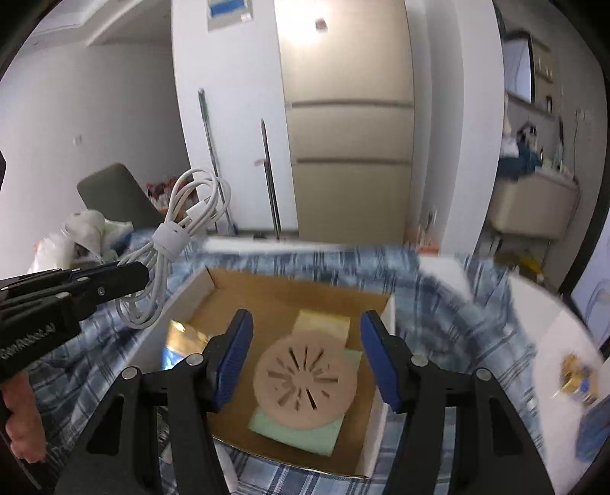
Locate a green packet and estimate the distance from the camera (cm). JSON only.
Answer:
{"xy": [301, 434], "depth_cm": 14.4}

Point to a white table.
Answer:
(545, 328)

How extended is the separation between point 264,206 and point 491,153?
59.38 inches

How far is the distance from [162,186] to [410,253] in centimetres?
308.2

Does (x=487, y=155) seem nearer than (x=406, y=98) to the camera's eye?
No

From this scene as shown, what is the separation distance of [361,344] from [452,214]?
3.619ft

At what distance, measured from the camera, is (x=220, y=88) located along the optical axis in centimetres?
120.3

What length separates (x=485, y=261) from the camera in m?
0.291

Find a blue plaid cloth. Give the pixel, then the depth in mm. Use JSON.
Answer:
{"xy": [450, 305], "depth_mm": 220}

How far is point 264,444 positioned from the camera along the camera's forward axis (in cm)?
15.1

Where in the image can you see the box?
(378, 404)

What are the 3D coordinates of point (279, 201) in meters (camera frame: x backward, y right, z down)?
(-1.649, -0.173, -0.379)

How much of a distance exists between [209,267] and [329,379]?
21.8 centimetres

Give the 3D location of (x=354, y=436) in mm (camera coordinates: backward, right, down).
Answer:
(-153, 44, 158)

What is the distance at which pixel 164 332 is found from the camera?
0.737 feet

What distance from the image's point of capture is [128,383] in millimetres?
56

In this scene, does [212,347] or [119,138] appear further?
[119,138]

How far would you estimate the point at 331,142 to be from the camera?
2.883 ft

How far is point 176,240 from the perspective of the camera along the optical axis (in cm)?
13.3

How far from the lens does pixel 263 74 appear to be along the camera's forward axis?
112.1 centimetres

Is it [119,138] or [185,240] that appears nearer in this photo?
[185,240]
